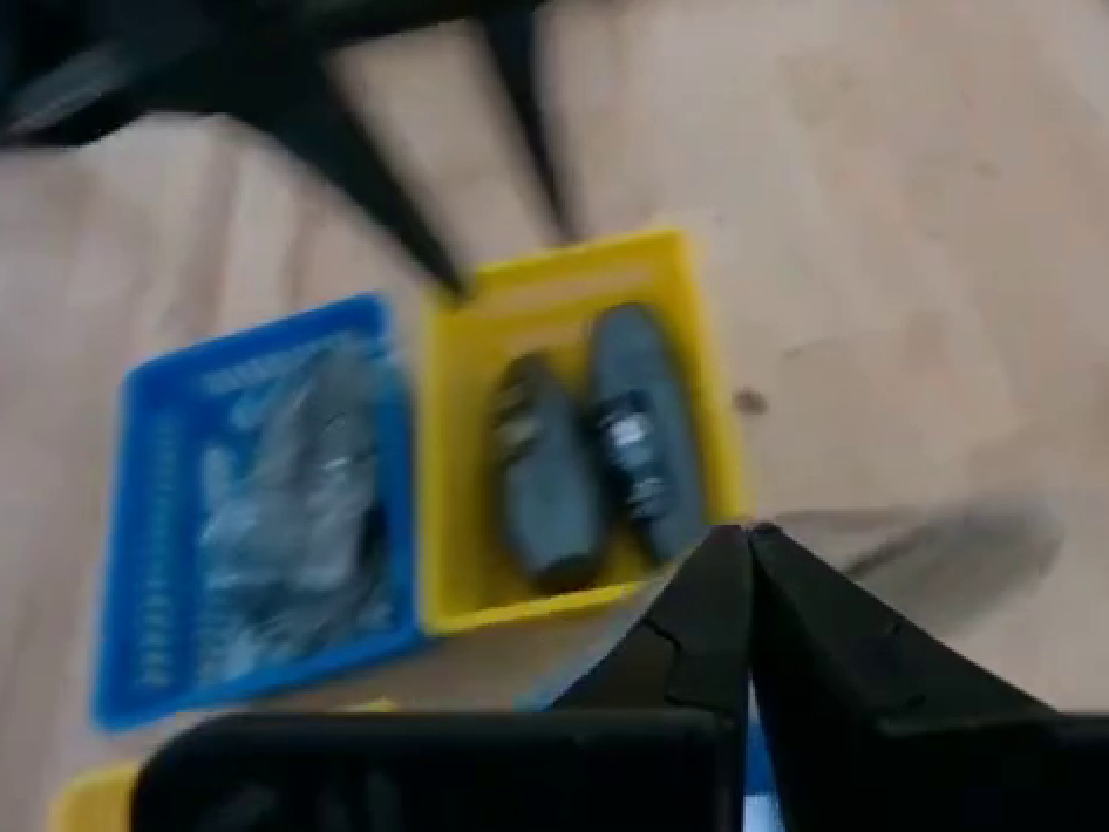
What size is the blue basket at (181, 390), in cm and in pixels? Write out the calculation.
True size ≈ 11.6 cm
Opposite edges: (110, 546), (410, 470)
Size in the image = √((410 - 110)² + (546 - 470)²) = 309 px
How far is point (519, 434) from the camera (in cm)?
30.0
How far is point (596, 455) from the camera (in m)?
0.301
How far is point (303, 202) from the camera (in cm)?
43.7
